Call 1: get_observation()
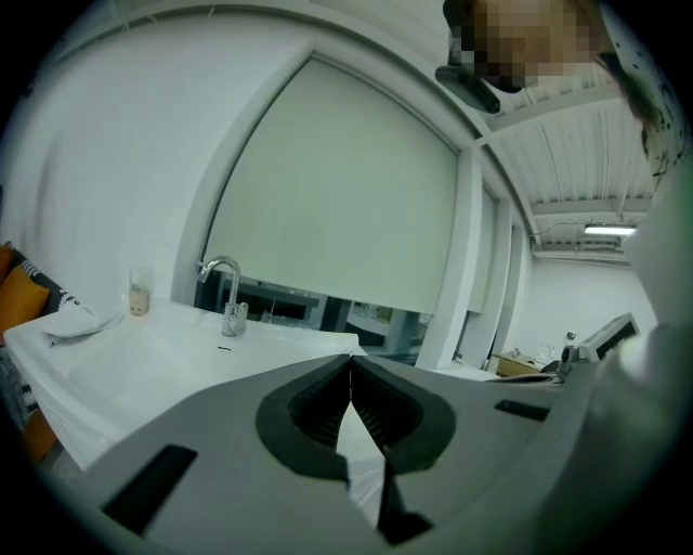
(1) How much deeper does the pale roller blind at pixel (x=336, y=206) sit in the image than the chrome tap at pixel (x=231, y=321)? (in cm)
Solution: My estimate is 37.5 cm.
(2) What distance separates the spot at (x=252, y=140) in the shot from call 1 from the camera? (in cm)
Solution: It's roughly 59.8 cm from the lens.
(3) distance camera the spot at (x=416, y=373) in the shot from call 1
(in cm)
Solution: I'd say 6.9 cm.
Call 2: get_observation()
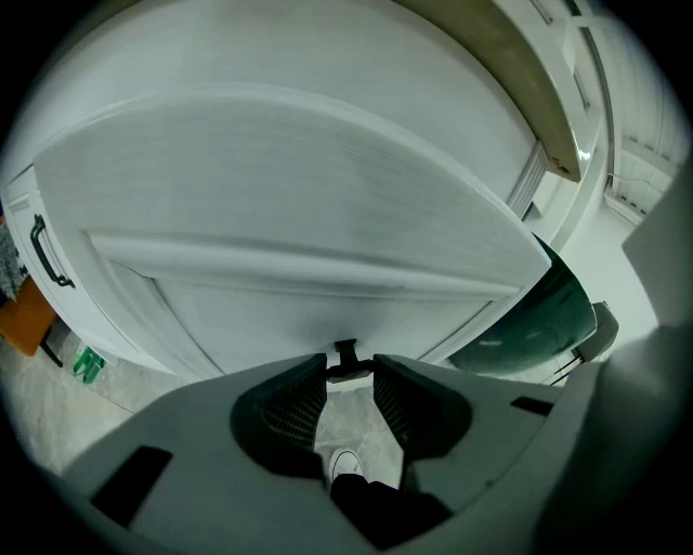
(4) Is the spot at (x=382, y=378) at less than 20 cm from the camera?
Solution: yes
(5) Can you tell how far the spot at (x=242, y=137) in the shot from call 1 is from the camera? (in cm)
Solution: About 54.5 cm.
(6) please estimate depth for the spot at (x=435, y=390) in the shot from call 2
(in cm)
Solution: 5.0 cm from the camera.
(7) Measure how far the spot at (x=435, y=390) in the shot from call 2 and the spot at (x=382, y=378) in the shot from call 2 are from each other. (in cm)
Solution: They're about 4.2 cm apart.
